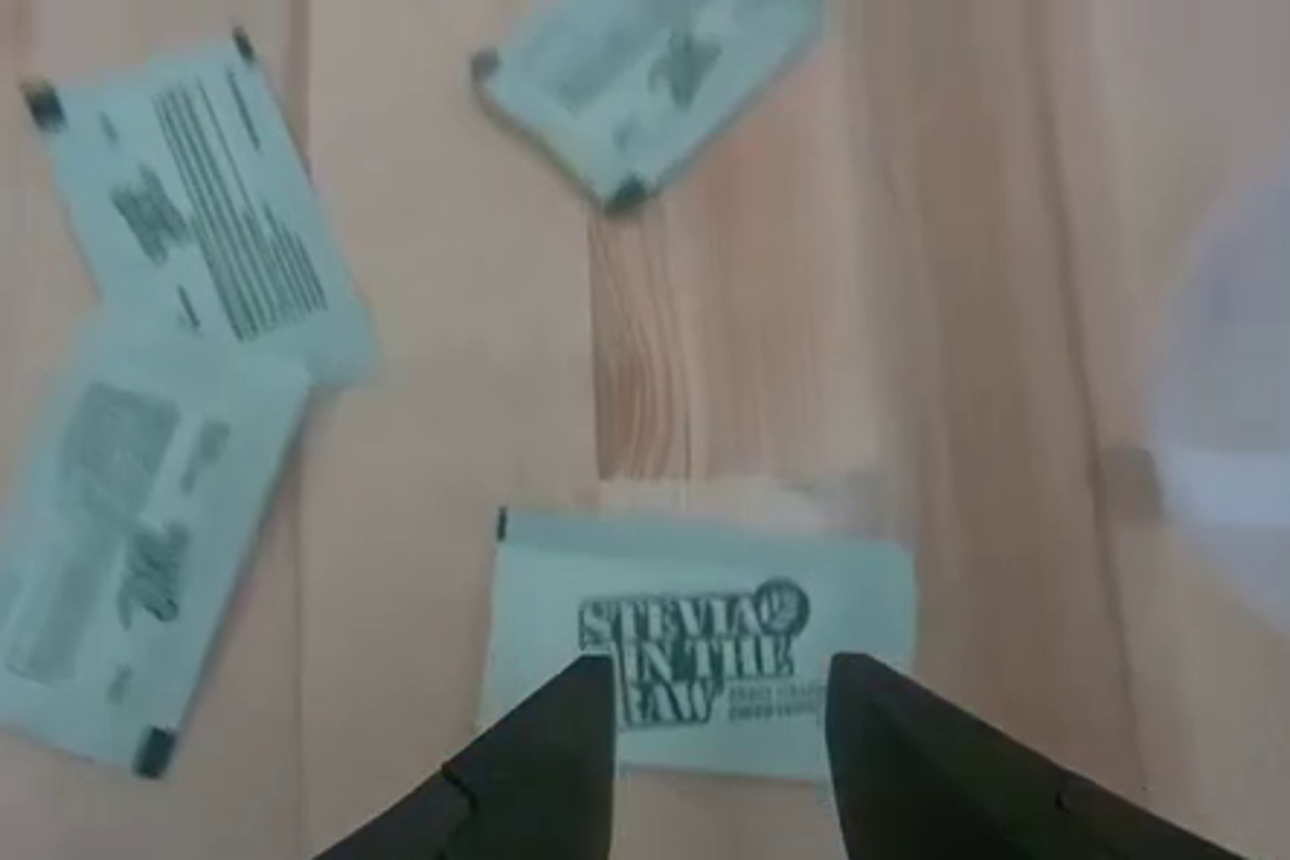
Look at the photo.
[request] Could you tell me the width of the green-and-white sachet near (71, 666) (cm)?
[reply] 3.5 cm
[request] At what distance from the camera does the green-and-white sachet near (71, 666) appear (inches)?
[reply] 5.3 in
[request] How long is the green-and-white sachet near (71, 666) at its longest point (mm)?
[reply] 61 mm
